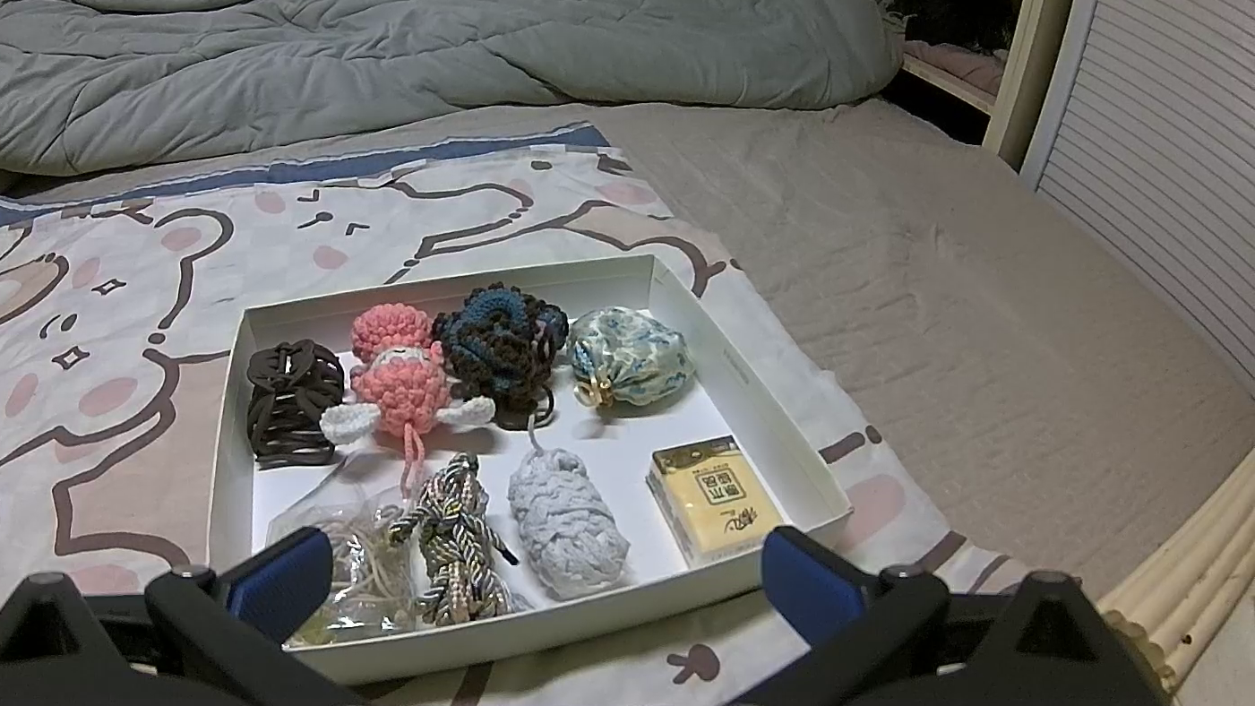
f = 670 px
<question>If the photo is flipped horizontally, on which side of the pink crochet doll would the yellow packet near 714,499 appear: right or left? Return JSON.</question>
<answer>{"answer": "left"}</answer>
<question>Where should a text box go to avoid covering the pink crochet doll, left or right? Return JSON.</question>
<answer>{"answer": "right"}</answer>
